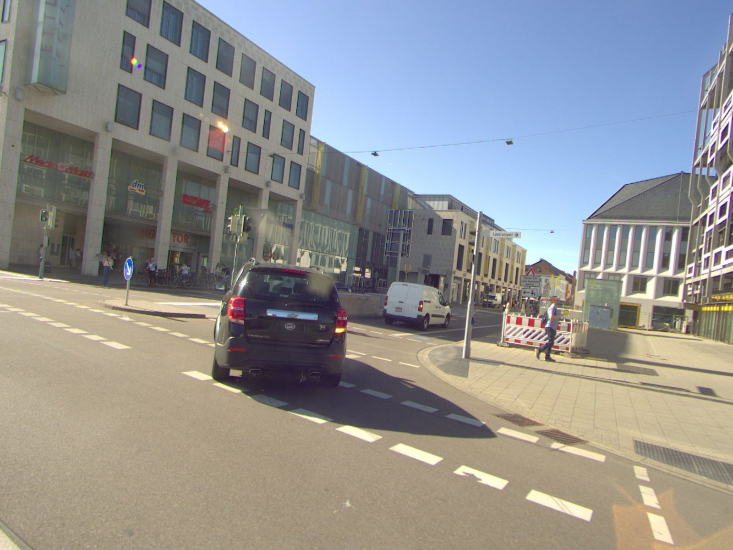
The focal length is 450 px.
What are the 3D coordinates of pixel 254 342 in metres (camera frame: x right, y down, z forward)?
(-1.36, 0.80, 5.52)

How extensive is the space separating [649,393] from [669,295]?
185ft

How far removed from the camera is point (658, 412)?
24.7 feet

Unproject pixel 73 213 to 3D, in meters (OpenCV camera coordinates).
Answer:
(-22.41, -4.46, 35.01)

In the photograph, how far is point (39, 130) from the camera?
30467 millimetres

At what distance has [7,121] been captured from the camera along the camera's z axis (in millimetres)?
26308

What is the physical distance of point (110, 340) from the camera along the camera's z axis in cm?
813

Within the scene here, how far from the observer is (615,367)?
1237 centimetres

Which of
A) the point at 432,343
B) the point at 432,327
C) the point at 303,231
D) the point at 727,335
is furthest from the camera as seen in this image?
the point at 303,231

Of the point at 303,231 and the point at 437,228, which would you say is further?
the point at 437,228

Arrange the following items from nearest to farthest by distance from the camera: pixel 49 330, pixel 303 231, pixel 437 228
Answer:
pixel 49 330
pixel 303 231
pixel 437 228

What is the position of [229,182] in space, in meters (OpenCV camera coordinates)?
(-12.51, -8.11, 41.66)

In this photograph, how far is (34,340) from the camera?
7.30 meters

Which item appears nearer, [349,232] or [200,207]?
[200,207]

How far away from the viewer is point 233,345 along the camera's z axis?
5.45 meters

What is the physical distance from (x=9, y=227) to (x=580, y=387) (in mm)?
30960

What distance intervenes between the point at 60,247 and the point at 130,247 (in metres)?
8.50

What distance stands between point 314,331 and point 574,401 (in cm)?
492

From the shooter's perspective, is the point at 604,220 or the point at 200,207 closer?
the point at 200,207

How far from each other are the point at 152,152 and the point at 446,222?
47034 mm

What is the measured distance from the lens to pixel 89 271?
30594 mm

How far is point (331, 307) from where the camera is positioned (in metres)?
5.84

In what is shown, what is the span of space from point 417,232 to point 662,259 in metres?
34.1
